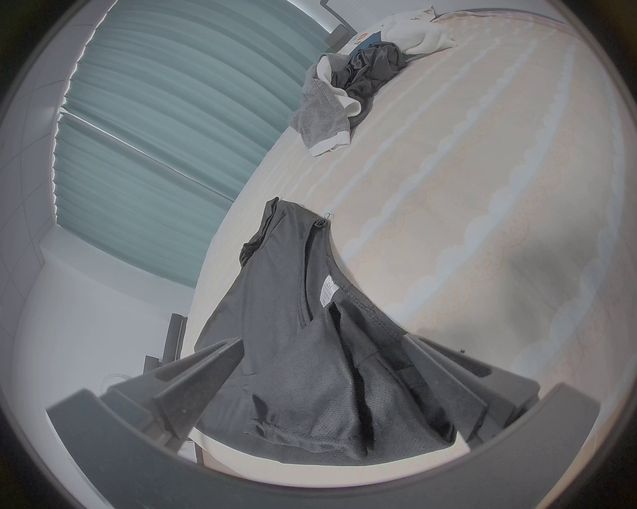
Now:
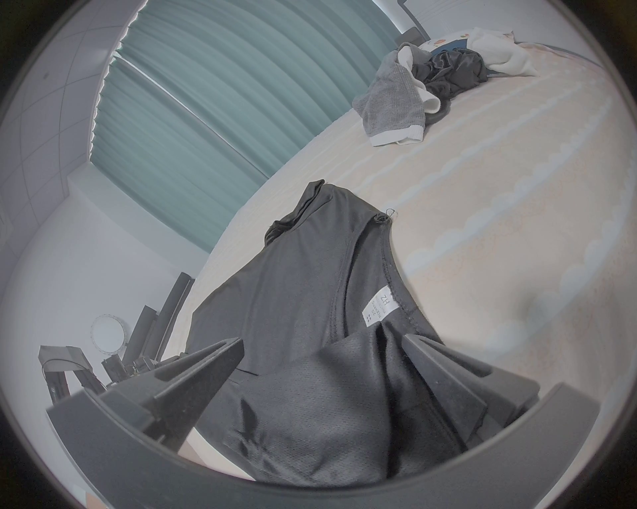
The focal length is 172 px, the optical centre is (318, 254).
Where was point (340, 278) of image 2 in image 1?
[300, 278]
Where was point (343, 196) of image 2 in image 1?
[292, 209]
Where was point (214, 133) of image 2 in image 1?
[171, 169]
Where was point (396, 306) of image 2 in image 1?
[337, 287]
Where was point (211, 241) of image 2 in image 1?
[193, 275]
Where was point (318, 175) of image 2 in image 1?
[274, 192]
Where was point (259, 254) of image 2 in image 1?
[239, 276]
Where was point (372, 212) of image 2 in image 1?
[313, 220]
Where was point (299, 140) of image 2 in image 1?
[254, 158]
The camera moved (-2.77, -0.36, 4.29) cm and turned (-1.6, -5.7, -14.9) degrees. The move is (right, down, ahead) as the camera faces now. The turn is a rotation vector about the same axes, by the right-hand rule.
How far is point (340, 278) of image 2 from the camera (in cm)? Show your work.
Match in image 1: (300, 278)
Lens distortion: small
With the camera's turn undone = (300, 278) rotated by (1.6, 5.7, 14.9) degrees = (312, 270)
Parallax in x = 312 - 340 = -28 px
Pixels from centre = 312 - 318 = -6 px
Depth = (focal length * move right - pixels from centre * move ahead) / parallax = (172 * (-2.77) - (-6) * 4.29) / (-28) = (-476.44 - (-25.74)) / (-28) = -450.7 / (-28) = 16.1 cm
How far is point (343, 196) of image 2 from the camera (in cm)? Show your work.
Match in image 1: (292, 209)
Lens distortion: small
With the camera's turn undone = (292, 209) rotated by (1.6, 5.7, 14.9) degrees = (322, 201)
Parallax in x = 322 - 343 = -21 px
Pixels from centre = 322 - 318 = 4 px
Depth = (focal length * move right - pixels from centre * move ahead) / parallax = (172 * (-2.77) - 4 * 4.29) / (-21) = (-476.44 - 17.16) / (-21) = -493.6 / (-21) = 23.5 cm
